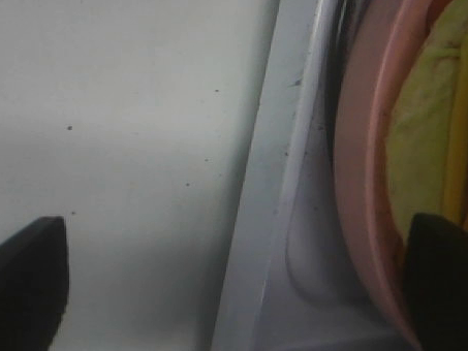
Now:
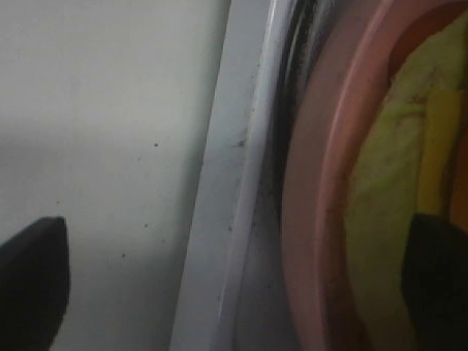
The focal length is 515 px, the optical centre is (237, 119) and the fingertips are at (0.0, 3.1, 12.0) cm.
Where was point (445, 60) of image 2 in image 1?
out of view
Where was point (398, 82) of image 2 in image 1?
[436, 28]
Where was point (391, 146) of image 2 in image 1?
[428, 84]
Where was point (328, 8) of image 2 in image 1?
out of view
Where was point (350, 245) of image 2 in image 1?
[390, 168]
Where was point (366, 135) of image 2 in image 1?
[406, 76]
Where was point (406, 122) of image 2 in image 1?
[442, 64]
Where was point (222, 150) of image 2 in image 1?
[278, 92]
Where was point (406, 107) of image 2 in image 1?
[442, 51]
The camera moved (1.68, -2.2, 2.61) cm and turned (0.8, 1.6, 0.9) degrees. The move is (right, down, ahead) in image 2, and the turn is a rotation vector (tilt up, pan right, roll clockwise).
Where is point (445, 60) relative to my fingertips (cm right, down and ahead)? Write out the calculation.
Same point in image 1: out of view, so can't triangulate
Depth by eye ~ 17.6 cm
Right of the camera = (x - centre x) * depth / focal length = (445 - 237) * 17.6 / 515 = 7.1 cm
Down from the camera = (y - centre y) * depth / focal length = (60 - 119) * 17.6 / 515 = -2.0 cm
From the fingertips = (right, down, depth) - fingertips = (7.1, -2.0, 17.6) - (0.0, 3.1, 12.0) = (7.1, -5.1, 5.6) cm
If I closed now, would that point be between the fingertips? no
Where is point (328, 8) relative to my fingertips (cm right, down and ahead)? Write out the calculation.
Same point in image 1: out of view, so can't triangulate
Depth by eye ~ 17.6 cm
Right of the camera = (x - centre x) * depth / focal length = (328 - 237) * 17.6 / 515 = 3.1 cm
Down from the camera = (y - centre y) * depth / focal length = (8 - 119) * 17.6 / 515 = -3.8 cm
From the fingertips = (right, down, depth) - fingertips = (3.1, -3.8, 17.6) - (0.0, 3.1, 12.0) = (3.1, -6.9, 5.6) cm
If I closed now, would that point be between the fingertips? no
